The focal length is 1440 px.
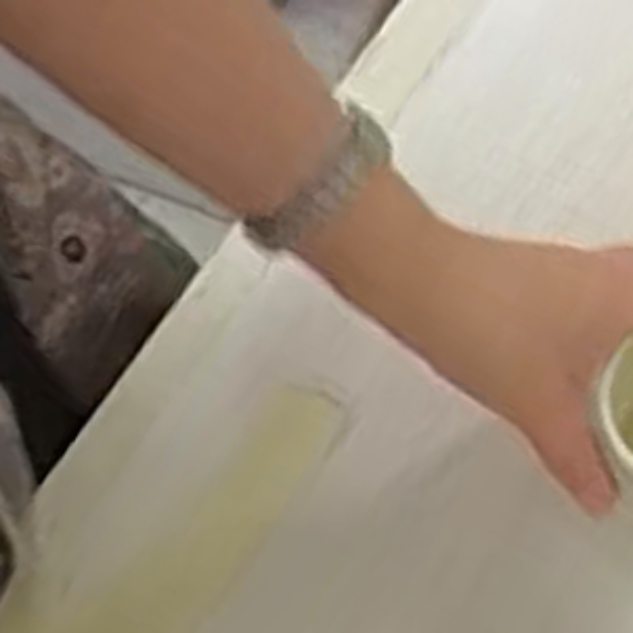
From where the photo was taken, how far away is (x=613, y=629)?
57.0cm

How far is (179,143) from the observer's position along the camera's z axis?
0.47 metres

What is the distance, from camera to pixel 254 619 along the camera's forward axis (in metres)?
0.60

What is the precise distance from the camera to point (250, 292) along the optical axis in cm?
63.6

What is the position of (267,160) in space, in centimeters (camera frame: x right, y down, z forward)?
(-1.5, -5.0, 47.2)

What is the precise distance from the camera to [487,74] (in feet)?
2.21

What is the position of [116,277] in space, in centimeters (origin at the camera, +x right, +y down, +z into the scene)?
(-9.3, -1.8, 69.1)

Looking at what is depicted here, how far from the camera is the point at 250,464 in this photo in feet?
2.04

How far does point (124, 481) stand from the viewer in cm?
62.4

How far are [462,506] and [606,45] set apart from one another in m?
0.23

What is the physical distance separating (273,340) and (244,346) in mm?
13

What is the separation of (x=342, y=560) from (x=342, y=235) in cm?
16.4

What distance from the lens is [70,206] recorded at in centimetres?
65.2

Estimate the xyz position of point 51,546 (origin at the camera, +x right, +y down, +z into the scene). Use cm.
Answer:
(-11.1, 9.7, 61.4)

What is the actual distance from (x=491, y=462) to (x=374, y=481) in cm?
5.1

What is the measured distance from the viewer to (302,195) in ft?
1.58
